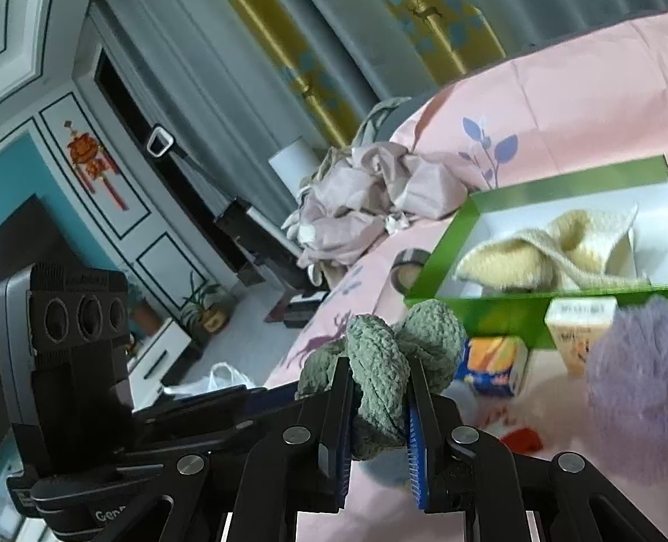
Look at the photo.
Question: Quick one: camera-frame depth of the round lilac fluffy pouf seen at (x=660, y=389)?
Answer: 0.127 metres

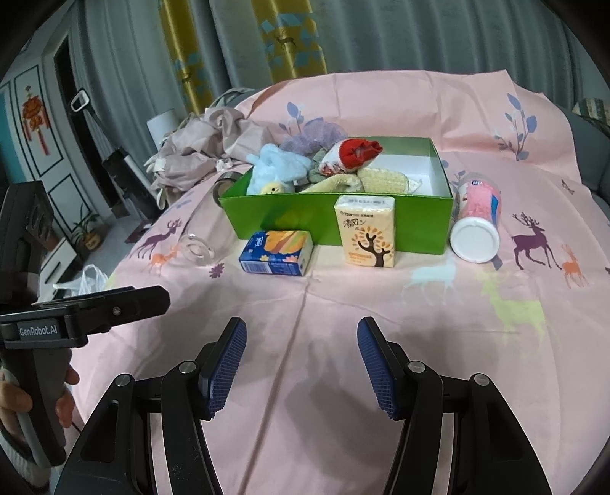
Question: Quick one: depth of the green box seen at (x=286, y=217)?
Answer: 0.264 metres

